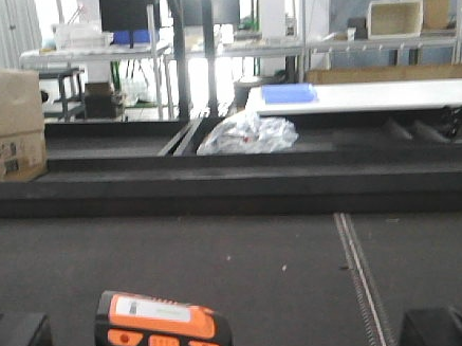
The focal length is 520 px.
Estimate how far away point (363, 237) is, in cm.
88.0
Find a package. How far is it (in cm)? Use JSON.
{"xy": [244, 133], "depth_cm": 174.4}
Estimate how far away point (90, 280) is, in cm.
80.4
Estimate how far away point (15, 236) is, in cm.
98.4
